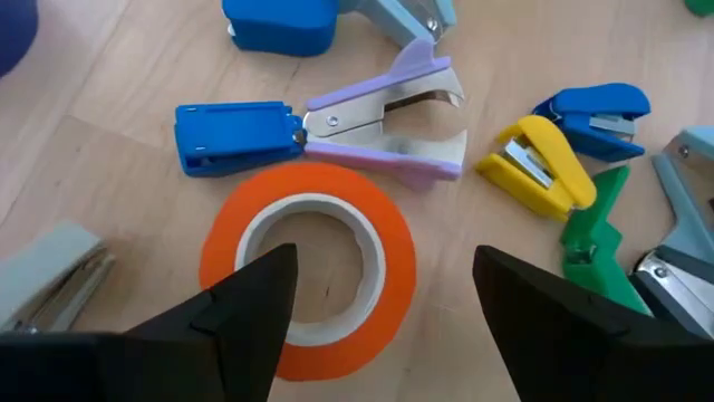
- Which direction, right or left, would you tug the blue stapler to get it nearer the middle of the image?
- right
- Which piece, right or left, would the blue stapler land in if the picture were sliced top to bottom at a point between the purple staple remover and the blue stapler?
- left
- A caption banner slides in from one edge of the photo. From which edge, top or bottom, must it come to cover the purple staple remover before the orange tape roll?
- top
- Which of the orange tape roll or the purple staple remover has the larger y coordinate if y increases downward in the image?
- the orange tape roll
